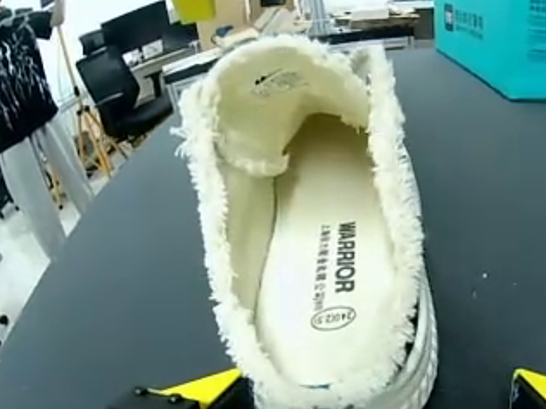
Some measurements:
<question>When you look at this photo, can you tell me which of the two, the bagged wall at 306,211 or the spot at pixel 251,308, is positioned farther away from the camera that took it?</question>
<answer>Can't see any bagged wall.</answer>
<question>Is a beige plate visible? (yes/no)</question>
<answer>No.</answer>
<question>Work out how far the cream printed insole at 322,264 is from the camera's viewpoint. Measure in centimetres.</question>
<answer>Around 16.4 centimetres.</answer>
